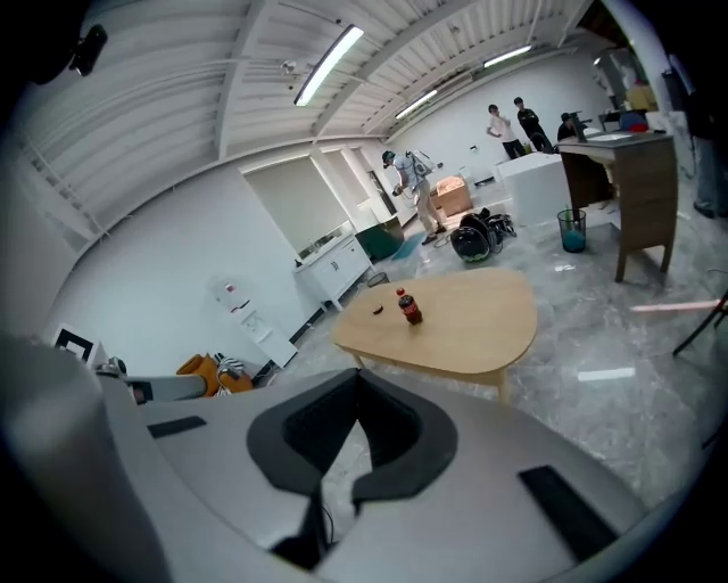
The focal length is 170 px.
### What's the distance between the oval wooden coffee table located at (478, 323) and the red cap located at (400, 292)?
0.28 m

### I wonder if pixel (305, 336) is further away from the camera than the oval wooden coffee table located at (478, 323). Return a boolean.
true

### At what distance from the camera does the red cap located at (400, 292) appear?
0.61 m

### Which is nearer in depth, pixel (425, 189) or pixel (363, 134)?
pixel (425, 189)

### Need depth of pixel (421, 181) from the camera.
2.23 m

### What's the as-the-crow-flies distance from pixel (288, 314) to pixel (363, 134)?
4.73 m

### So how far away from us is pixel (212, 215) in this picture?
1.74 m

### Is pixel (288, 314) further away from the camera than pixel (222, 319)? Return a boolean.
true

